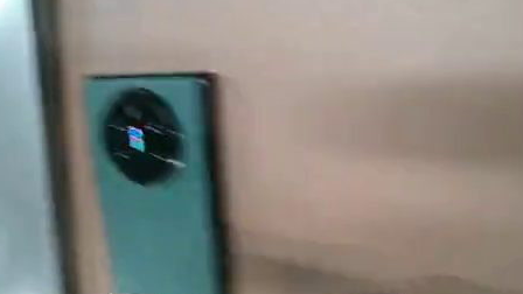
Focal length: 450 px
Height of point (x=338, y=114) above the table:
0.0 cm.
